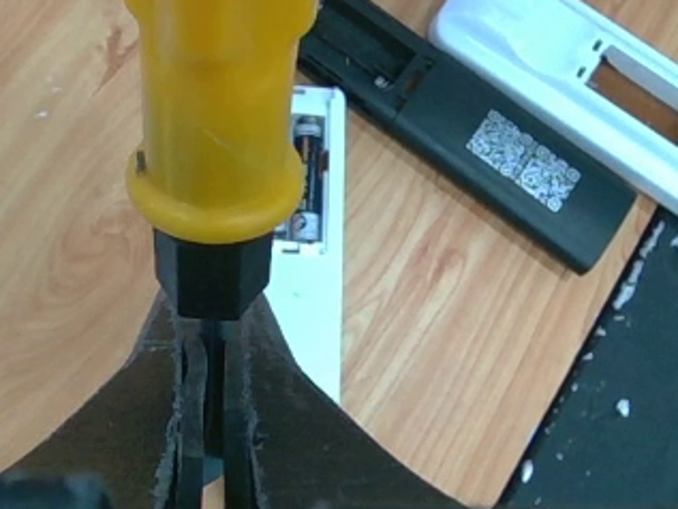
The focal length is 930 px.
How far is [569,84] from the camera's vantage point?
1.145 ft

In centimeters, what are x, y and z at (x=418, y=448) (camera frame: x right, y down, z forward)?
(2.6, 6.7, 33.2)

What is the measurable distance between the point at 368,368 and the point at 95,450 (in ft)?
0.831

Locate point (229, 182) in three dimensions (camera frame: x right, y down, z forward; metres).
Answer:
(-0.011, -0.007, 0.094)

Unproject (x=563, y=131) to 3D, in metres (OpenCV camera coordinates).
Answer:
(0.082, -0.046, 0.353)

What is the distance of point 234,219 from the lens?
9.6 cm

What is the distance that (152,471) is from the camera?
0.253 ft

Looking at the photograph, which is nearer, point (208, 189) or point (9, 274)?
point (208, 189)

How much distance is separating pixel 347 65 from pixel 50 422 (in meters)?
0.165

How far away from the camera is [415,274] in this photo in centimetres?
34.4

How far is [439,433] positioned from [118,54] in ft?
0.587

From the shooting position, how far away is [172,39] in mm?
81

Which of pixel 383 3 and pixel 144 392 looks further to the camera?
pixel 383 3

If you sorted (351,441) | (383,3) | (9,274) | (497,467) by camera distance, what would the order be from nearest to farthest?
(351,441)
(9,274)
(497,467)
(383,3)

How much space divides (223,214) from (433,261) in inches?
10.00

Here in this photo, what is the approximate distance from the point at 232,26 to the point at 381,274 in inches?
10.38

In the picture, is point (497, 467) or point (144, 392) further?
point (497, 467)

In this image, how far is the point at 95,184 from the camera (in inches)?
12.66

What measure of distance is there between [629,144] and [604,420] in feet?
0.330

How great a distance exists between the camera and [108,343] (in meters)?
0.313

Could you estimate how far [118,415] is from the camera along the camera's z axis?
9.1 centimetres

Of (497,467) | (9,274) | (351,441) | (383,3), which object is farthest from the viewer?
(383,3)

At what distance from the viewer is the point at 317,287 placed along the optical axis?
313 millimetres
